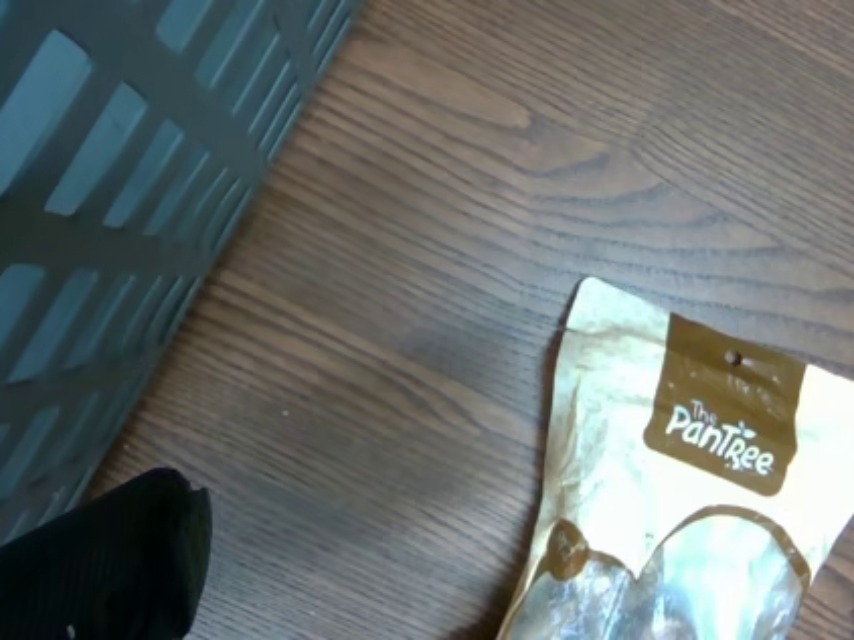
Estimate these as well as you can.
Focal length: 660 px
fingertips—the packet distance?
about 0.204 m
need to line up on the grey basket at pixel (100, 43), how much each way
left by 0.071 m and up by 0.059 m
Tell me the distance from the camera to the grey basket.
about 0.112 m
